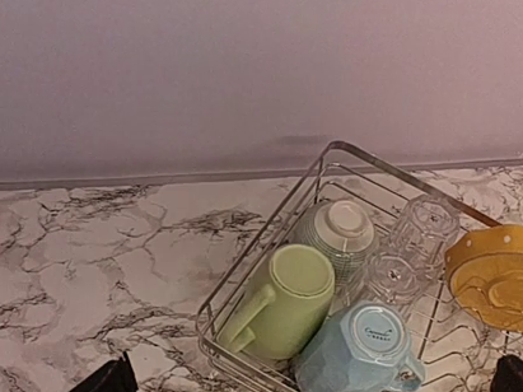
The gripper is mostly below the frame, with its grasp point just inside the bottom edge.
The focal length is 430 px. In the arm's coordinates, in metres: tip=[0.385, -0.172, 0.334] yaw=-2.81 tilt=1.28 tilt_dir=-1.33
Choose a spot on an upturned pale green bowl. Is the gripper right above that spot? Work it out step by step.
Upturned pale green bowl: at (336, 229)
Going straight down, the gripper lands: below the picture
Error right in the picture: about 0.100 m
Error up in the picture: about 0.269 m
Picture right, in the arm's axes = (cos(yaw), sin(yaw)) = (cos(-2.81), sin(-2.81)) = (-0.946, -0.326)
Picture up, in the arm's axes = (-sin(yaw), cos(yaw)) = (0.326, -0.946)
Move = error right * picture right + error up * picture up = 0.100 * (-0.946, -0.326) + 0.269 * (0.326, -0.946) = (-0.007, -0.287) m
Target = tip + move = (0.385, -0.172) + (-0.007, -0.287) = (0.378, -0.459) m
Length of the move = sqrt((-0.007)^2 + (-0.287)^2) = 0.287 m
Lined up (within 0.02 m)? 0.287 >= 0.02, so no
